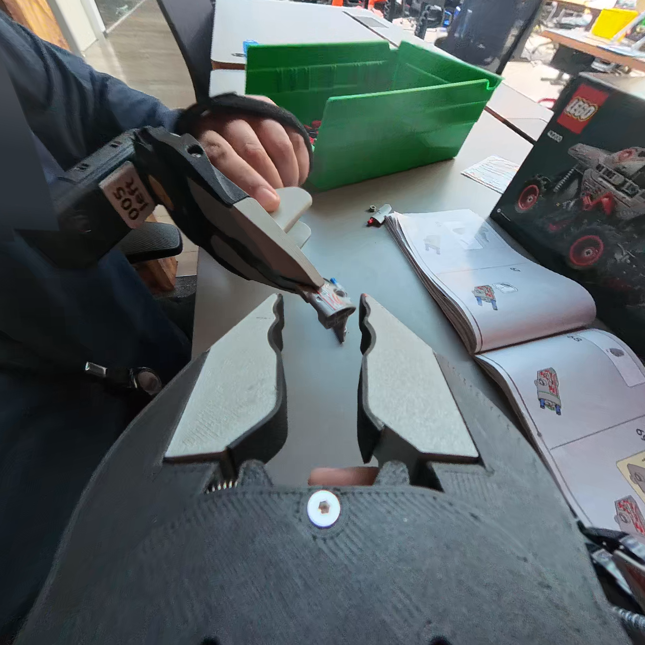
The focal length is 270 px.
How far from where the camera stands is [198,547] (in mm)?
45

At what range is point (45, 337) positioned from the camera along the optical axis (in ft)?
0.519

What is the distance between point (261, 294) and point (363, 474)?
6.66 inches

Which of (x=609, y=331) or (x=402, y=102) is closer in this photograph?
(x=609, y=331)

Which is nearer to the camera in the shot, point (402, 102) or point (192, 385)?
point (192, 385)

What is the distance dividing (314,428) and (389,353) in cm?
11.5

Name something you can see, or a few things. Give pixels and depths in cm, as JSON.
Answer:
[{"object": "grey table", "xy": [349, 244], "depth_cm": 30.2}, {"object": "open instruction booklet", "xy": [488, 279], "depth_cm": 26.4}, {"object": "assembly", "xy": [331, 305], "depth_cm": 14.9}, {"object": "green bin", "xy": [384, 139], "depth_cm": 34.1}]

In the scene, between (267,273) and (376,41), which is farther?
(376,41)

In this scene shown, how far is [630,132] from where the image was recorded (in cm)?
21.7

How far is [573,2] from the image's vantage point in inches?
133.13

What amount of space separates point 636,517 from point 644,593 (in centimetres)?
11.6

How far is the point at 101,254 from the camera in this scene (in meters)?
0.189

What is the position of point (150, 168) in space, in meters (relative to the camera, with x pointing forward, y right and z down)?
(0.181, -0.115, -0.103)

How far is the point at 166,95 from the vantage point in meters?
2.568

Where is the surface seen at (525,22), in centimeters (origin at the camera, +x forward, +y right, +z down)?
(106.4, 79.9, -118.0)

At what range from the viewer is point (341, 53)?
421mm

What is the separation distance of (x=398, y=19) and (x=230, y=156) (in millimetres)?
5357

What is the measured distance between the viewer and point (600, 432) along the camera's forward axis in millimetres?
194
